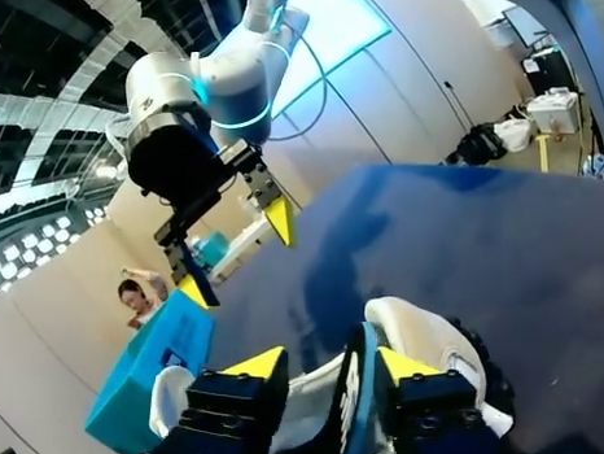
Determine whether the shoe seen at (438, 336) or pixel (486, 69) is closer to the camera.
The shoe seen at (438, 336)
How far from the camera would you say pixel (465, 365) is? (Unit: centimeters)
10.0 cm
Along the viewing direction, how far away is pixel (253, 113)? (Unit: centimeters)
38.8 cm
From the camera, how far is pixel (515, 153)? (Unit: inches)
62.3 in
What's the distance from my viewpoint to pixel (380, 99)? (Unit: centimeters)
197.6 cm
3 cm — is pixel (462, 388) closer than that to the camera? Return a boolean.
False
